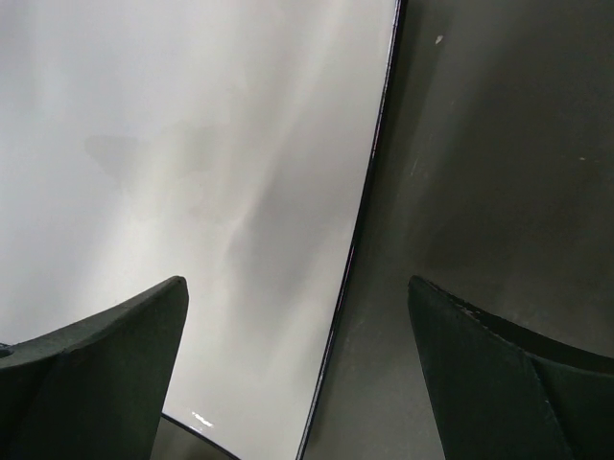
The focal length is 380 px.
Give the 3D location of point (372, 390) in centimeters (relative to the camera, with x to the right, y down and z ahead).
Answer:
(3.0, 7.3, 17.3)

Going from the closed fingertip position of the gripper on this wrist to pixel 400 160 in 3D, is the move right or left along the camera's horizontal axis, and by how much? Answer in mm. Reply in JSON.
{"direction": "right", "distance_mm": 42}

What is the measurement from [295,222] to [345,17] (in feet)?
0.28

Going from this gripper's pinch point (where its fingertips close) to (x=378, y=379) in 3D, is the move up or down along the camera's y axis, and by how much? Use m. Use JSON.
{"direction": "down", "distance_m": 0.047}

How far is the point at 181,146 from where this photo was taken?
174mm

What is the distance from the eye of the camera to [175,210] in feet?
0.60

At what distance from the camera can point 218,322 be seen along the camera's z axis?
0.600 ft

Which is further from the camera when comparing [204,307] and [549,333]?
[204,307]

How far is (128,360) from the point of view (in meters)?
0.10

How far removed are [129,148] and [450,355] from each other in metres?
0.17

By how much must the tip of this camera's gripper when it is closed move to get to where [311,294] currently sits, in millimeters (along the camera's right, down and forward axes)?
(6, 7, 16)

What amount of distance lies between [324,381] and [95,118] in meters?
0.17

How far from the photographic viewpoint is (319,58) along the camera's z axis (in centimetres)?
15.0

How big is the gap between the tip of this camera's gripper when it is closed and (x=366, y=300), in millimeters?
37

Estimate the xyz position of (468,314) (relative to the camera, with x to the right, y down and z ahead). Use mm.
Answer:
(44, 22, 102)

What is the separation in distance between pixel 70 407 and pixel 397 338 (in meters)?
0.13

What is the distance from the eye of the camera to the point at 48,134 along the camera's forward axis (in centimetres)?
19.8

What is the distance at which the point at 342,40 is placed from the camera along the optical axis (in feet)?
0.48

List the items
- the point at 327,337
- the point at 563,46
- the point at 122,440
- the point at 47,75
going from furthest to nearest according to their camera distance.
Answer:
the point at 47,75, the point at 327,337, the point at 563,46, the point at 122,440

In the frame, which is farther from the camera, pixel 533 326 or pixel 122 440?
pixel 533 326

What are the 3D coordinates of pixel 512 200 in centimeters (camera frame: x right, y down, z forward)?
(7.8, -1.2, 14.1)

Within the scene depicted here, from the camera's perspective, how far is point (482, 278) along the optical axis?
15.0cm

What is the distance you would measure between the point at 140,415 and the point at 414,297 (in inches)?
3.90

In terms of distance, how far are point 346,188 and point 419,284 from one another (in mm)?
49

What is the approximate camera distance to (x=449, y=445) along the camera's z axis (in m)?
0.11

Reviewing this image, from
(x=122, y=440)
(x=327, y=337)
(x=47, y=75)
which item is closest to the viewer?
(x=122, y=440)
